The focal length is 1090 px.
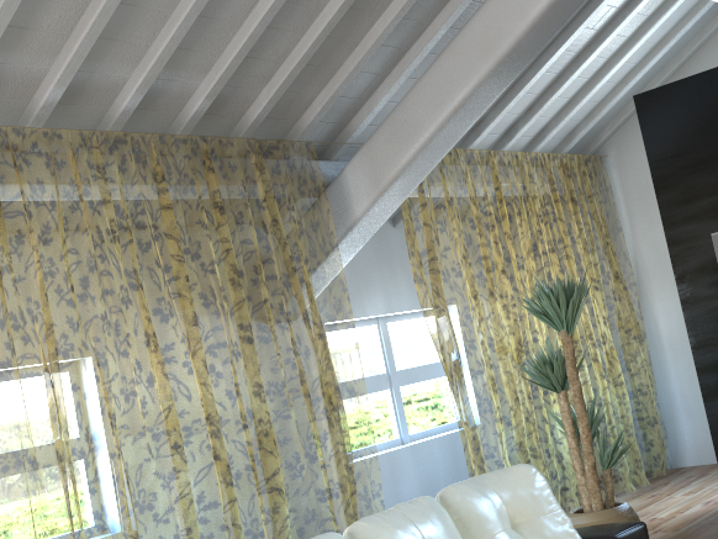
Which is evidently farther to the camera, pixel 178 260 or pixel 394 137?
pixel 178 260

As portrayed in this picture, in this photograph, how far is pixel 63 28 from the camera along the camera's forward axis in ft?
15.3

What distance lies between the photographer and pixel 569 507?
12547 millimetres

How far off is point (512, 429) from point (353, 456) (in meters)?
2.55

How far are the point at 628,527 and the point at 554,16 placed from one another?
2776 millimetres

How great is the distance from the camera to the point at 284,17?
537cm

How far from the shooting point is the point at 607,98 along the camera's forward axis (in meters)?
8.22

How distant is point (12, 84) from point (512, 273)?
32.8ft

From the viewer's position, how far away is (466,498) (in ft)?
12.0

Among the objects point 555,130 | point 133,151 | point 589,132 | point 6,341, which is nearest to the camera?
point 555,130

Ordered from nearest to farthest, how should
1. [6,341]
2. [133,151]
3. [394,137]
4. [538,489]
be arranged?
1. [538,489]
2. [394,137]
3. [6,341]
4. [133,151]

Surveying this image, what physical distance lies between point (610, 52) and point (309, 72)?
2729mm

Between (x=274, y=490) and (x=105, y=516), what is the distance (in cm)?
462

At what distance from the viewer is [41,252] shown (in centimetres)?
944

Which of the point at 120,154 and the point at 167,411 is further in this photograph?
the point at 167,411

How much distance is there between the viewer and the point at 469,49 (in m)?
5.73

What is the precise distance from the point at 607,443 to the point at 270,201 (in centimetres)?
585

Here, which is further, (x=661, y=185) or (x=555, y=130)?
(x=555, y=130)

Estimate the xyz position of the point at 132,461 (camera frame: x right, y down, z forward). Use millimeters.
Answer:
(-1952, 1663, 9617)

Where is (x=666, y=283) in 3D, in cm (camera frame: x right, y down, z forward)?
(244, 11, 856)

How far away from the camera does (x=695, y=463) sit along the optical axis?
849cm

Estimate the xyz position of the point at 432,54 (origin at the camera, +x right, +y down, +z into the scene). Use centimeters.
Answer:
(43, -126, 639)

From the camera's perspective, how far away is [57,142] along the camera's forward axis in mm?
9960
